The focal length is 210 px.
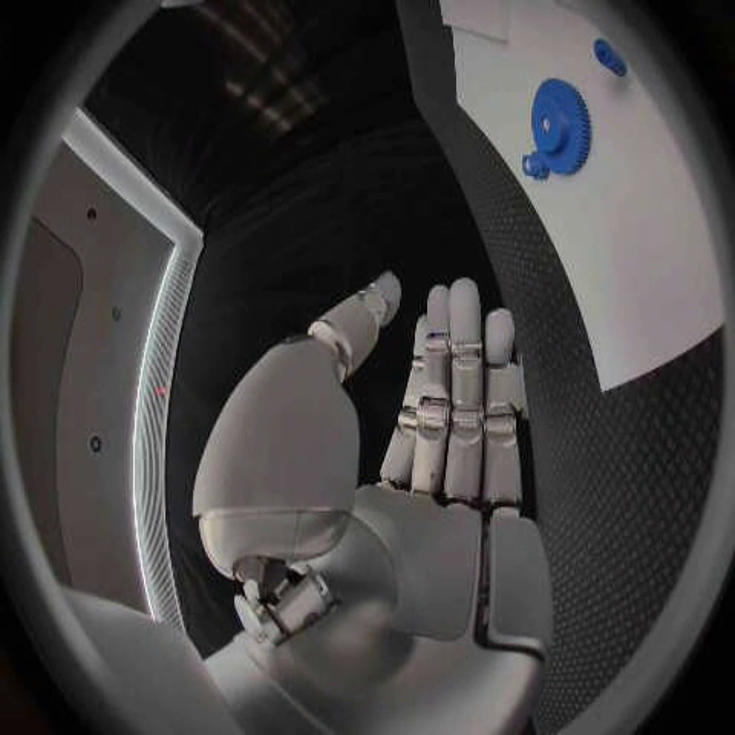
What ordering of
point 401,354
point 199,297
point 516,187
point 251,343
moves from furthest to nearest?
point 199,297 → point 251,343 → point 401,354 → point 516,187

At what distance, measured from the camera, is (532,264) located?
18.7cm

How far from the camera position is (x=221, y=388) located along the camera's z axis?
88.8 cm

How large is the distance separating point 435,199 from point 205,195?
1.597 meters

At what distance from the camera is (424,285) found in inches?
26.61

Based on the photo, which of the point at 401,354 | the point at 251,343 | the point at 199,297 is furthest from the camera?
the point at 199,297

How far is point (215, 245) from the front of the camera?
1197 millimetres

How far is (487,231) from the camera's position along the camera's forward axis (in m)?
0.270

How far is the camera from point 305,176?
1003mm

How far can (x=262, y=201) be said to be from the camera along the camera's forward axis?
3.580 ft

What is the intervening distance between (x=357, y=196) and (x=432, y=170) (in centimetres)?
36.3

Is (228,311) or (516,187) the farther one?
(228,311)

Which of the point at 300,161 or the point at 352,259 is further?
the point at 300,161

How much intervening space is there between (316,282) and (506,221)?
0.734m

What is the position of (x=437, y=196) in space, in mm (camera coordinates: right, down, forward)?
(277, -575, 734)

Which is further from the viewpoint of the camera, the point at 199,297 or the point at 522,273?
the point at 199,297

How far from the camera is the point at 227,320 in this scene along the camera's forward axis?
0.965 meters

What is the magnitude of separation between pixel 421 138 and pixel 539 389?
116.3cm

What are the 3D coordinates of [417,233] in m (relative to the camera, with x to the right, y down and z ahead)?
(0.178, -0.416, 0.726)

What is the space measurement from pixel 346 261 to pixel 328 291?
12.5cm

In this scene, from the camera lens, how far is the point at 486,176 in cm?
23.0

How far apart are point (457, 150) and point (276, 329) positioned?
2.648ft

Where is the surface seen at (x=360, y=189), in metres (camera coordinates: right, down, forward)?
(-0.049, -0.685, 0.855)
